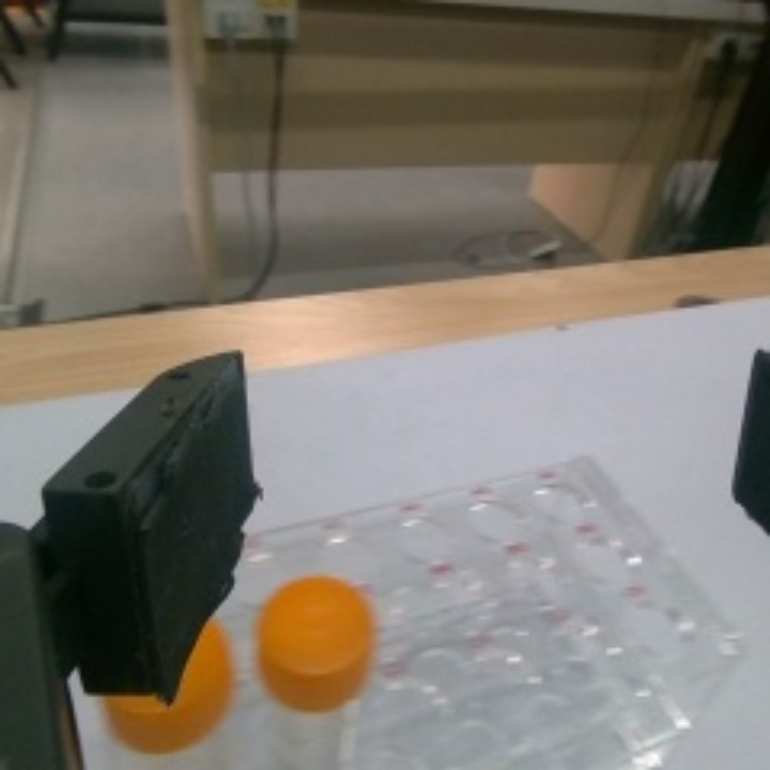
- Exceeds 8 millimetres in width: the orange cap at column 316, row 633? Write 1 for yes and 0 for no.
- 1
